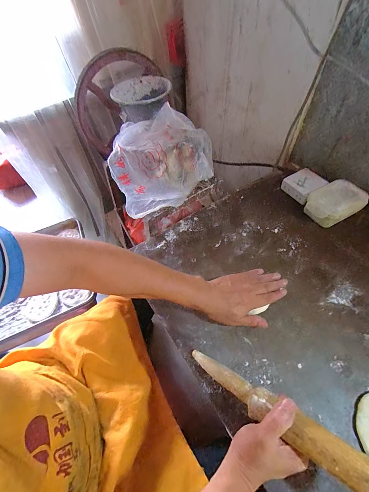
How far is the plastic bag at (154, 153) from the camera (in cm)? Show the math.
Opposite edges: (114, 181), (207, 134)
Actual size ~ 22.5 cm
Apparent size = sqrt((207 - 114)**2 + (181 - 134)**2) = 104 px
Focal length ~ 220 px
Depth = focal length * actual size / apparent size = 220 * 22.5 / 104 = 47.6 cm
